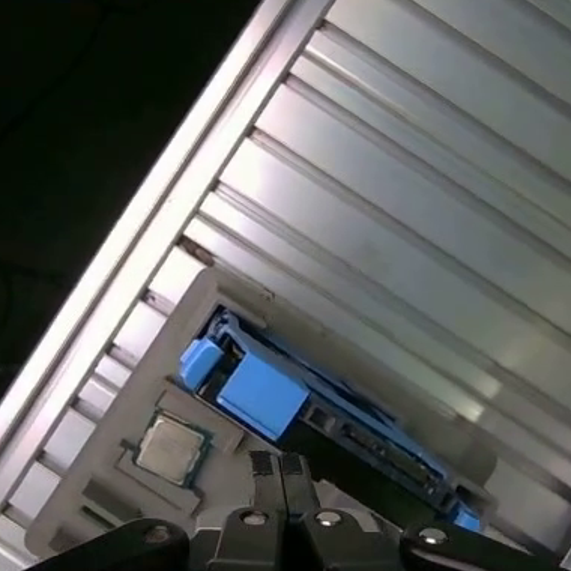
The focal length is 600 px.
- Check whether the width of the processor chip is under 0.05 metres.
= Yes
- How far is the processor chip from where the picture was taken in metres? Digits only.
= 0.347
